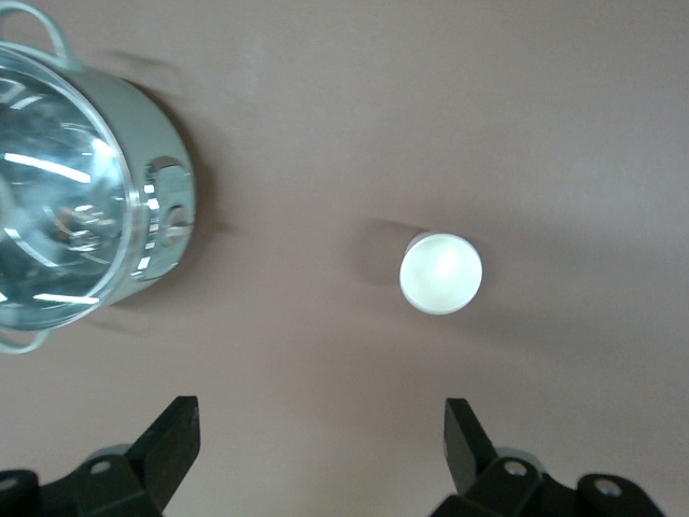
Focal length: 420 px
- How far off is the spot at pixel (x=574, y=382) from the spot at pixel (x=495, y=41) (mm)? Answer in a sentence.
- distance from the spot at pixel (x=495, y=41) to the spot at pixel (x=574, y=382) is roughly 400 millimeters
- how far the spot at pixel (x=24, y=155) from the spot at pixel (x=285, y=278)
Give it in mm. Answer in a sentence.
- In the real scene, the spot at pixel (x=24, y=155) and the spot at pixel (x=285, y=278) are separated by 286 millimeters, point to point.
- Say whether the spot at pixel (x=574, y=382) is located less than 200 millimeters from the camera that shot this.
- no
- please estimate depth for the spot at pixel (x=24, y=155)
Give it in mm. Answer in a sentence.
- Seen from the camera, the spot at pixel (x=24, y=155) lies at a depth of 402 millimeters.
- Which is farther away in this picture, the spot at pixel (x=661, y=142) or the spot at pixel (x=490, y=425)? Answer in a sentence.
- Between the spot at pixel (x=661, y=142) and the spot at pixel (x=490, y=425), the greater distance from the camera belongs to the spot at pixel (x=490, y=425).
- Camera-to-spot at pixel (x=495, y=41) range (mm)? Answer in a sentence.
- The camera is separated from the spot at pixel (x=495, y=41) by 421 millimeters.
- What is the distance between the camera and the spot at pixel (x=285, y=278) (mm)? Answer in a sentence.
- The camera's distance to the spot at pixel (x=285, y=278) comes out to 495 millimeters.
